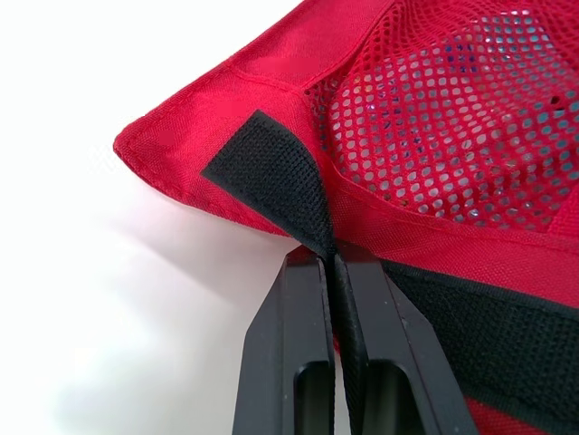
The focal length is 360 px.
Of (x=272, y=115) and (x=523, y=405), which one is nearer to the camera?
(x=523, y=405)

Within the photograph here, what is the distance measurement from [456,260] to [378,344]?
0.048m

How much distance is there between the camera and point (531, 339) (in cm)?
7.6

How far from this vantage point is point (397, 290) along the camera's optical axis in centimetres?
7.0

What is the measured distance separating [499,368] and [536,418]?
0.011 m

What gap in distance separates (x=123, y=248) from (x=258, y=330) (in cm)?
6.4

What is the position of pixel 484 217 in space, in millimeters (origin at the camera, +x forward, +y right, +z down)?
(99, 54, 0)

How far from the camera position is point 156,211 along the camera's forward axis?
112 millimetres

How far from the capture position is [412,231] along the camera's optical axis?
0.101 m

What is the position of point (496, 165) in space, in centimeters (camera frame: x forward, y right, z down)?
(10.3, 6.0, -1.6)

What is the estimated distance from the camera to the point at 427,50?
0.397ft

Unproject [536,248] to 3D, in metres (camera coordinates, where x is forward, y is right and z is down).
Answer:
(0.092, 0.064, 0.008)

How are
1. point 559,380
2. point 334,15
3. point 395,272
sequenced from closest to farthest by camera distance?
point 559,380
point 395,272
point 334,15

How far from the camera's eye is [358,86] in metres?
0.118

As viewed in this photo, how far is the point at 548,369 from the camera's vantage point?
7.3 cm

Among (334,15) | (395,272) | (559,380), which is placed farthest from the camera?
(334,15)

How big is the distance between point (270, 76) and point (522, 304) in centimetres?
9.7

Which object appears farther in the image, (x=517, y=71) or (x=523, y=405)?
(x=517, y=71)

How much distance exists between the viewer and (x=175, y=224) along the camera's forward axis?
0.364ft

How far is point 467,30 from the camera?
0.123 meters

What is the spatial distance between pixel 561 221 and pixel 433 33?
0.076 metres

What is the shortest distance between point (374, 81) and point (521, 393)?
0.314ft
